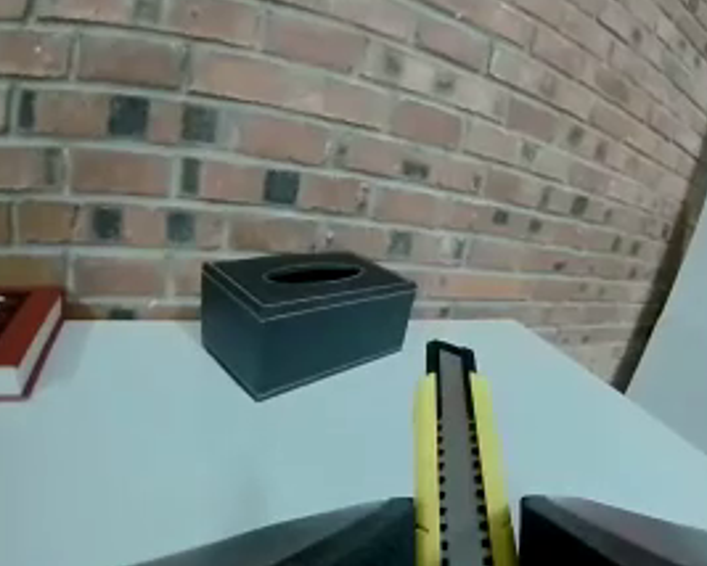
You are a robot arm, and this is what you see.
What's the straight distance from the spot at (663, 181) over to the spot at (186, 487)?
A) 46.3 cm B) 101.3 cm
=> B
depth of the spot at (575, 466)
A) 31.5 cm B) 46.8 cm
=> A
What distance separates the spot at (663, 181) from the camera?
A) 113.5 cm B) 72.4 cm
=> B
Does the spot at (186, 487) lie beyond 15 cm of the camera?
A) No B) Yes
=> B
